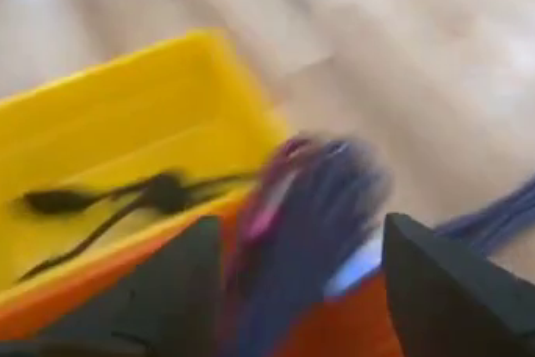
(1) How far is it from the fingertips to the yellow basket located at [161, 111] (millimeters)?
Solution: Something like 190 mm.
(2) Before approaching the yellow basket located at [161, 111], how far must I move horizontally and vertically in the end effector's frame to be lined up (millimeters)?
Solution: It's 65 mm to the left and 25 mm down.
